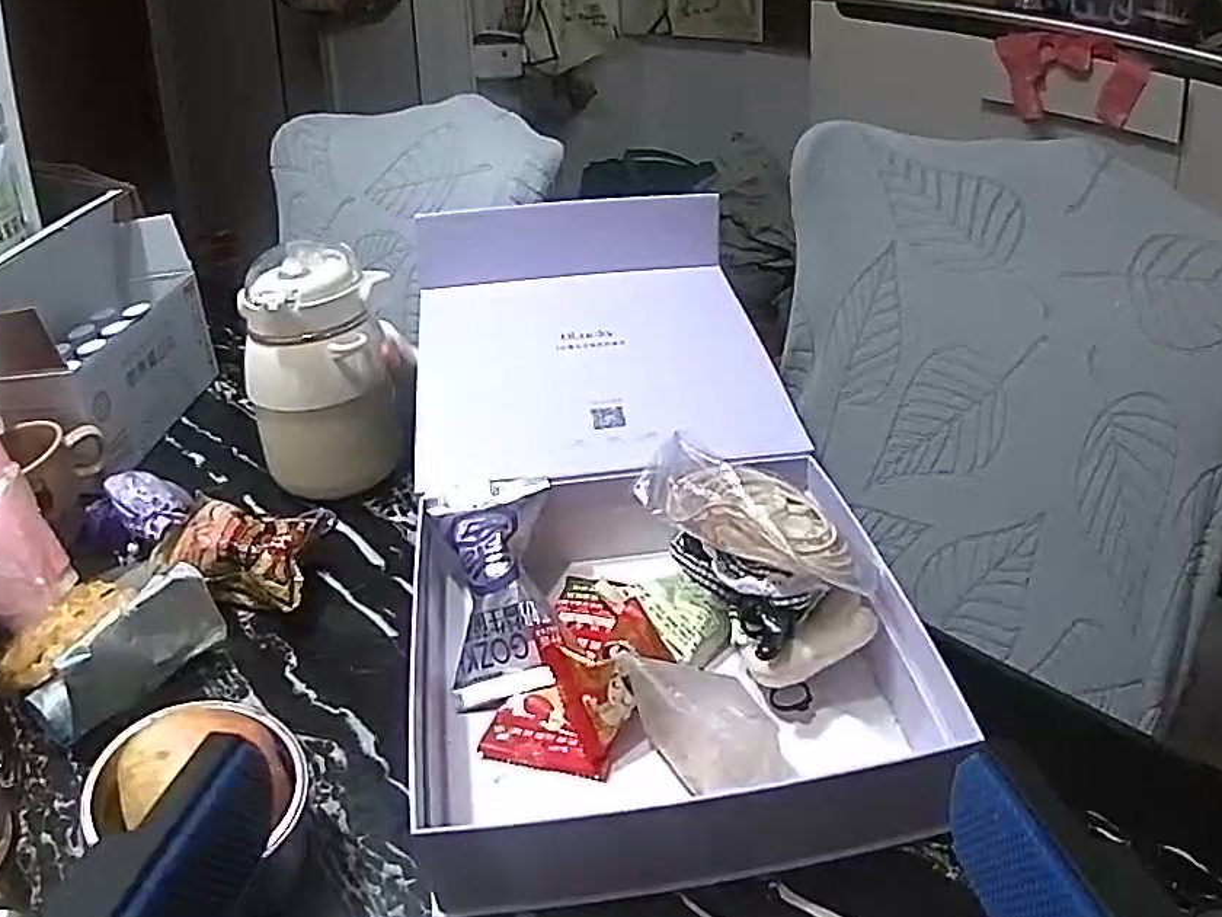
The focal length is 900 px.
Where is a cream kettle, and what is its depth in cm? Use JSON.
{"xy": [317, 374], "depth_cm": 52.3}
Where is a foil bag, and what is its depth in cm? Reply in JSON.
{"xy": [128, 651], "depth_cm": 40.3}
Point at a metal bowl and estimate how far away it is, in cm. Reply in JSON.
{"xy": [149, 759], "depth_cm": 29.5}
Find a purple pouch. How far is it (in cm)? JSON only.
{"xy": [499, 585], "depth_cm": 42.4}
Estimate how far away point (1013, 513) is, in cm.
62.6
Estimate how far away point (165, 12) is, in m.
3.06
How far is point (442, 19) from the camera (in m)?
1.85
